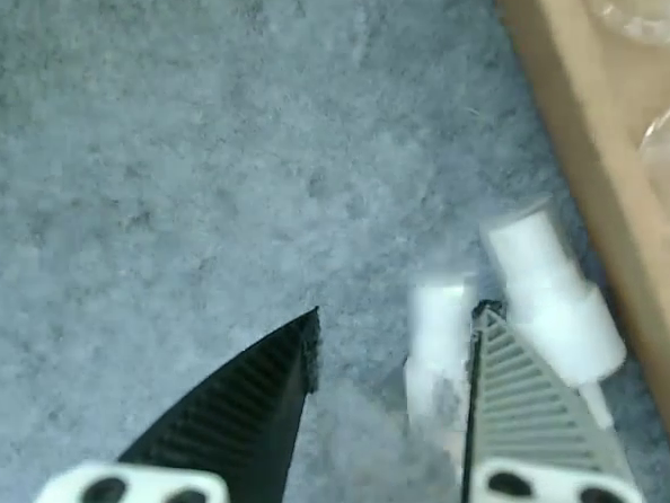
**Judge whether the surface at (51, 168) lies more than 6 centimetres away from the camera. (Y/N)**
Y

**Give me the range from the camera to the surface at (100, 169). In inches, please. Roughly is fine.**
about 6 inches

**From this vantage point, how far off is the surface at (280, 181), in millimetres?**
about 134 millimetres

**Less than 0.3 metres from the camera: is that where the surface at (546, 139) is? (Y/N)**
Y

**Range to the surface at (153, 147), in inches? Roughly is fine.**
about 5 inches

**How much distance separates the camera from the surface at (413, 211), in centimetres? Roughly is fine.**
about 13 centimetres

